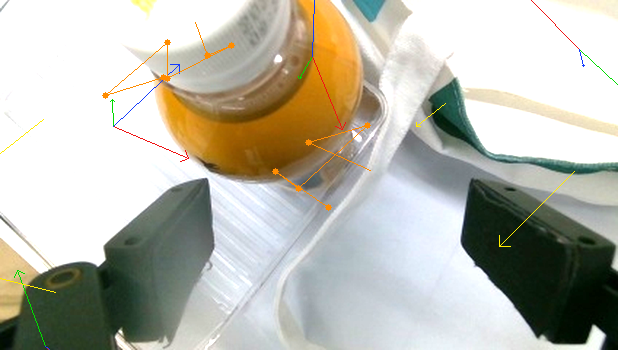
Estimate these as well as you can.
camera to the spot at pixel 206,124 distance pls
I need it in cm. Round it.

The picture puts the spot at pixel 206,124 at a depth of 9 cm.

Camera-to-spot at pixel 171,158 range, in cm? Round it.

Looking through the camera, the spot at pixel 171,158 is about 23 cm away.

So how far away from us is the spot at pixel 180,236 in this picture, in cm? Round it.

The spot at pixel 180,236 is at a depth of 8 cm.

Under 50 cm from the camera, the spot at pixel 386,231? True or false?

True

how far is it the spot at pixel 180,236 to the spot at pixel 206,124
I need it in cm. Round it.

From the spot at pixel 180,236 to the spot at pixel 206,124 it is 3 cm.

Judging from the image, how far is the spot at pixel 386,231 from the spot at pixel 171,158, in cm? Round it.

Straight-line distance, the spot at pixel 386,231 to the spot at pixel 171,158: 16 cm.

